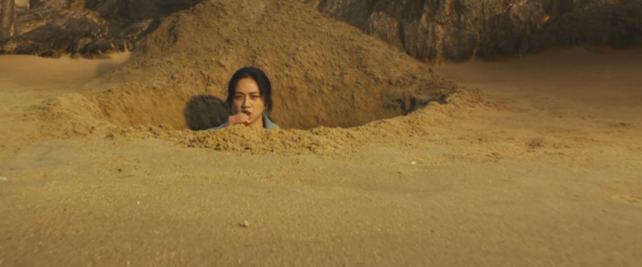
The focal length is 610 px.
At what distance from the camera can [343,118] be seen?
4678 millimetres

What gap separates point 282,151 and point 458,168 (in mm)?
749

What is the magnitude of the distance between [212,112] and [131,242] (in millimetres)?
3406

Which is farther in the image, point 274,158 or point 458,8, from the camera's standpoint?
point 458,8

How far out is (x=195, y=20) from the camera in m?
5.40

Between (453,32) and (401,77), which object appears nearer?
(401,77)

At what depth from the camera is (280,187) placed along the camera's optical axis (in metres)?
2.09

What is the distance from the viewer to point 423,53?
25.2 feet

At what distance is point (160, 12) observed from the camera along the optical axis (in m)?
11.7

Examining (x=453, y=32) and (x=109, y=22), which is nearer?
(x=453, y=32)

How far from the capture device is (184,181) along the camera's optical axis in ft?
6.97

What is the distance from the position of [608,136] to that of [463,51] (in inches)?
181

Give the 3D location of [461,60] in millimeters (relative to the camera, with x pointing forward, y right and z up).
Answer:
(7555, 1662, 883)

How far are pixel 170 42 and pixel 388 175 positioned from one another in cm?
346

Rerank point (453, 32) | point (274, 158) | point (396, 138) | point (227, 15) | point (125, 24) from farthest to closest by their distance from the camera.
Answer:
point (125, 24)
point (453, 32)
point (227, 15)
point (396, 138)
point (274, 158)

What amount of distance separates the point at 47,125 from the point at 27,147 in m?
0.56

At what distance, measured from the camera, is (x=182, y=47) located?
5.13 m

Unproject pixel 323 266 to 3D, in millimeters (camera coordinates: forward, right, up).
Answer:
(1383, 3, -301)

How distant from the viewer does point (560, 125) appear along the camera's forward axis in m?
3.50

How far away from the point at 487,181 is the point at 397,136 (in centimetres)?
93

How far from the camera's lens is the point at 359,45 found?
16.7 feet

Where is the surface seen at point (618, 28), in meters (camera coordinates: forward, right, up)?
(6.69, 3.06, 1.09)

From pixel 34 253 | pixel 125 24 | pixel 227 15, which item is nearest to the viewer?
pixel 34 253
